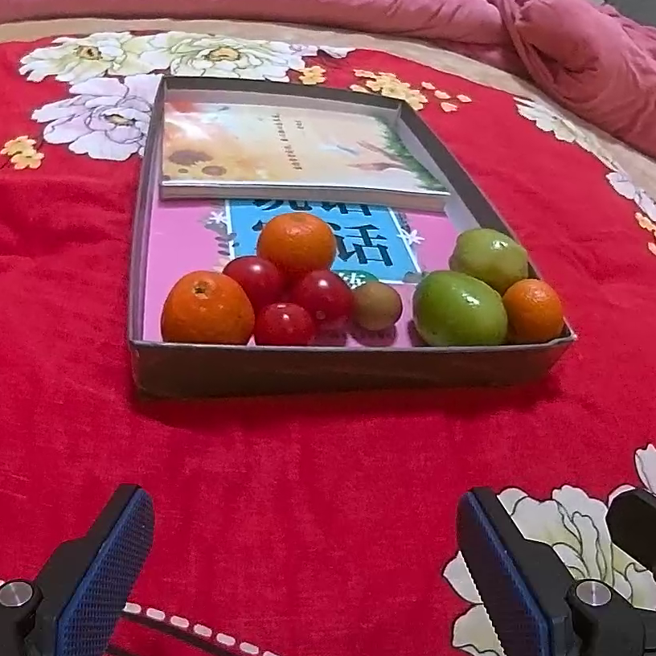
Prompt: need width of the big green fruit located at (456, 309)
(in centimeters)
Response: 4.6 cm

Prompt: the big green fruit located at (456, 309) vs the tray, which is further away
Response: The tray

